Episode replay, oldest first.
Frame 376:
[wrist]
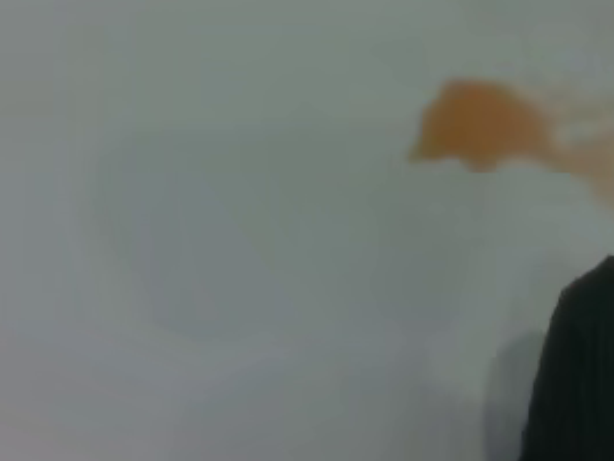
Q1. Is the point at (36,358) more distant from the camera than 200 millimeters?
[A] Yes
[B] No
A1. [A]

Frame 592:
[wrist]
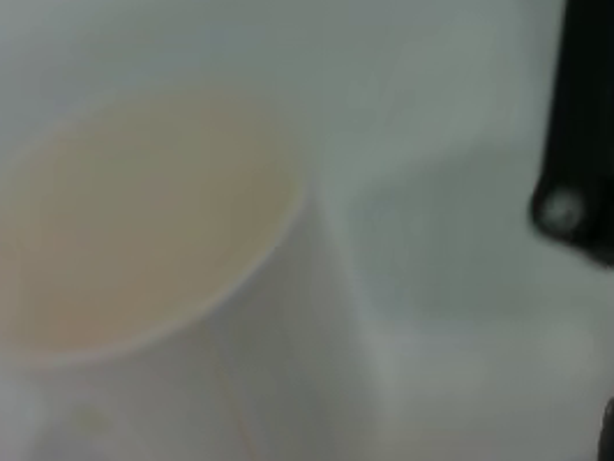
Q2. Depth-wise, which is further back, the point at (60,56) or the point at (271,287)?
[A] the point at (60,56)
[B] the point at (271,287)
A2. [A]

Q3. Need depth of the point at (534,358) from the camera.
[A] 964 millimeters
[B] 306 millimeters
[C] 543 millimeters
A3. [B]

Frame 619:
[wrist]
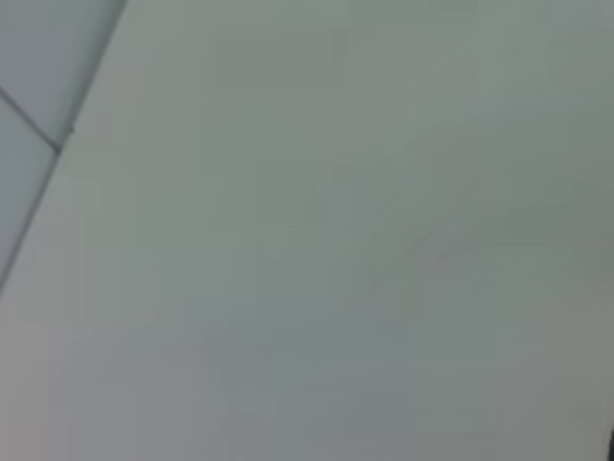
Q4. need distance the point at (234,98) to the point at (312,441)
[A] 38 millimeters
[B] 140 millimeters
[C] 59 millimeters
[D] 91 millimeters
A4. [B]

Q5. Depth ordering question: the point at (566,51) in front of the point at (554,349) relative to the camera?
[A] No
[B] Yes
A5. [A]

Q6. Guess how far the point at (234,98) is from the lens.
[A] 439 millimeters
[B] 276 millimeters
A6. [A]

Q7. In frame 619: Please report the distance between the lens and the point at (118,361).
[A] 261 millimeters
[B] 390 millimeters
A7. [B]

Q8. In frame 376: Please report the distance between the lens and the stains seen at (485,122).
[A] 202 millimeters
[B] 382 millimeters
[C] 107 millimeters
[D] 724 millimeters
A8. [B]

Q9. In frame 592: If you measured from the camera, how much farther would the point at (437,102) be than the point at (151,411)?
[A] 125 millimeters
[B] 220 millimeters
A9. [A]

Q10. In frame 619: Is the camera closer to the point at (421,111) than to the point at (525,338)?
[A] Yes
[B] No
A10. [B]

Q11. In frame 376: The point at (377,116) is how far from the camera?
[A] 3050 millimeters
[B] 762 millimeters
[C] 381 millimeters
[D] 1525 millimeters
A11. [C]

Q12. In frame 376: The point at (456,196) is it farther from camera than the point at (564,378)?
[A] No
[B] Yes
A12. [B]

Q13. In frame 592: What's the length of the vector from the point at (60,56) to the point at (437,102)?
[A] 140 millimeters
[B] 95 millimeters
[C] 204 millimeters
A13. [A]

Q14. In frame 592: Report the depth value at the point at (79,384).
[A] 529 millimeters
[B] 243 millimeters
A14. [B]

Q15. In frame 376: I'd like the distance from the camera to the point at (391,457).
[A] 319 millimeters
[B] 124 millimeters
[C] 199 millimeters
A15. [A]

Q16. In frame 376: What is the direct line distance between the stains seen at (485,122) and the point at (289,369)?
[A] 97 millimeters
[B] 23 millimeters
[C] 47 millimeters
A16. [A]

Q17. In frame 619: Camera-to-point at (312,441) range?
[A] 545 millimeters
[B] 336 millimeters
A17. [B]

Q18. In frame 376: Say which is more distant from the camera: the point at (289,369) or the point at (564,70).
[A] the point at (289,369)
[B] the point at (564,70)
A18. [B]

